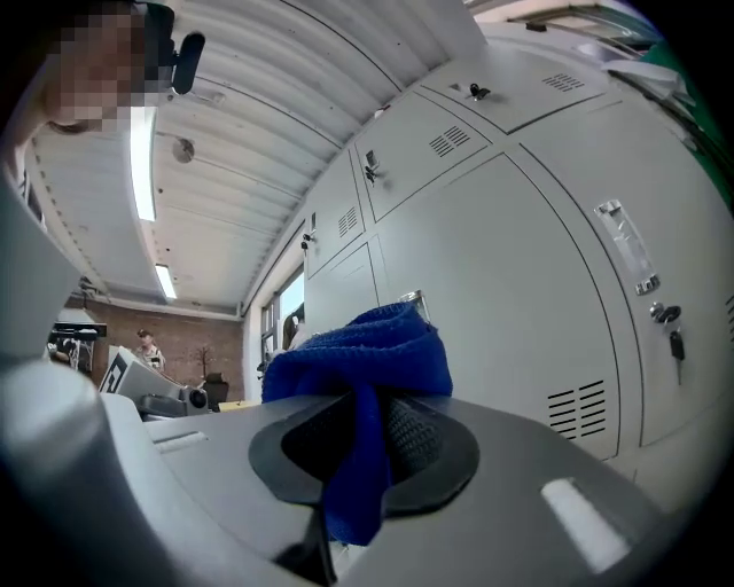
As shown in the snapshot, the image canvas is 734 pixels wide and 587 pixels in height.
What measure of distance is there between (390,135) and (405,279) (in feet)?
1.42

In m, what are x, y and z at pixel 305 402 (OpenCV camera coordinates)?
(-0.030, 0.054, 0.077)

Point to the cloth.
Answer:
[360, 345]

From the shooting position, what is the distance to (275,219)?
1967mm

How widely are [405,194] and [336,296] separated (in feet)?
0.94

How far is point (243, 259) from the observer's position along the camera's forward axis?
8.172 feet

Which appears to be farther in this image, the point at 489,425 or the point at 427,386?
the point at 427,386

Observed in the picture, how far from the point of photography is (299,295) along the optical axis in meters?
2.57

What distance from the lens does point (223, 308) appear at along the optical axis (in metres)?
3.73

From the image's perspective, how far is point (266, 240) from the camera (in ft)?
7.38

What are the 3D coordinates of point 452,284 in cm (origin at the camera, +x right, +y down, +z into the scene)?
(12.4, -1.6, 23.3)

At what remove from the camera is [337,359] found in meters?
0.09

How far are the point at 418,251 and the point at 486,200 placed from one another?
0.443 ft

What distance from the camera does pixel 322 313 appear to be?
1.545 ft

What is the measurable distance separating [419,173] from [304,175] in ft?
5.72

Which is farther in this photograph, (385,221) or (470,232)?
(385,221)

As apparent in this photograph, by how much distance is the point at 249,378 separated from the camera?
317.9 cm

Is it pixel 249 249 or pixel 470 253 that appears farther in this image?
pixel 249 249
